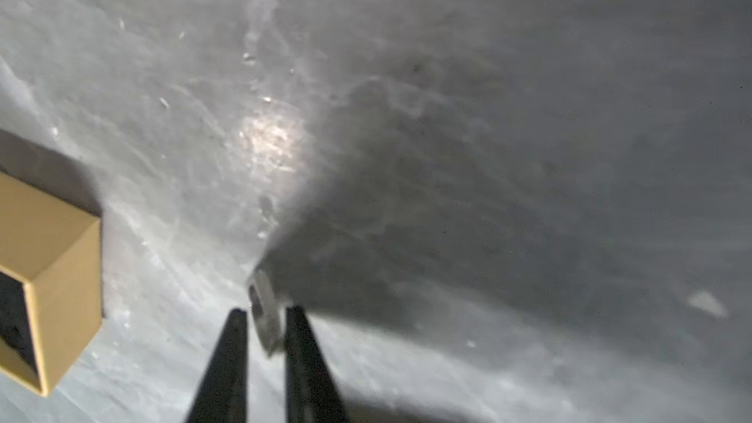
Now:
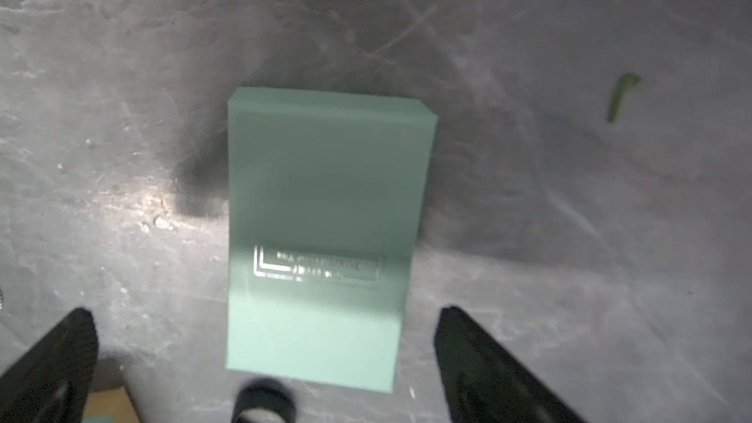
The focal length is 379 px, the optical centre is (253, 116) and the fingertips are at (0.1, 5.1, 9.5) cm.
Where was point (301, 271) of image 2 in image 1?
out of view
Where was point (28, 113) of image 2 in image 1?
[526, 63]
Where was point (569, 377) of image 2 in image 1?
out of view
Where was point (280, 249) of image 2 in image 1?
out of view
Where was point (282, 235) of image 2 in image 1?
out of view
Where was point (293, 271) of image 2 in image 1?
out of view
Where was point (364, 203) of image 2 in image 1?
out of view
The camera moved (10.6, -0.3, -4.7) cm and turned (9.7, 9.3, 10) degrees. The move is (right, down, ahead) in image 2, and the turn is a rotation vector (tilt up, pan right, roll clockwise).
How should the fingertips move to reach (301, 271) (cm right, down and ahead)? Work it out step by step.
In image 1: out of view, so can't triangulate
Depth ≈ 10.4 cm
Right of the camera ≈ 1.3 cm
Down from the camera ≈ 4.0 cm
From the fingertips = (right, down, depth) - fingertips = (1.3, 4.0, 10.4) - (0.1, 5.1, 9.5) = (1.2, -1.1, 0.9) cm
Between the fingers? maybe
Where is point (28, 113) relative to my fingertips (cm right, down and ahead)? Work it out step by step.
In image 1: (526, 63)
Lens distortion: small
Without the rotation = (526, 63) rotated by (-9.7, -9.3, -10) degrees = (432, 93)
Disparity in x = 432 - 28 = 404 px
Pixels from centre = 432 - 253 = 179 px
Depth = (focal length * move right - pixels from centre * move ahead) / disparity = (379 * 10.6 - 179 * (-4.7)) / 404 = (4017.4 - (-841.3)) / 404 = 4858.7 / 404 = 12.0 cm
Right of the camera = (x - centre x) * depth / focal length = (28 - 253) * 12.0 / 379 = -7.1 cm
Down from the camera = (y - centre y) * depth / focal length = (113 - 116) * 12.0 / 379 = -0.1 cm
From the fingertips = (right, down, depth) - fingertips = (-7.1, -0.1, 12.0) - (0.1, 5.1, 9.5) = (-7.2, -5.2, 2.5) cm
Between the fingers? no
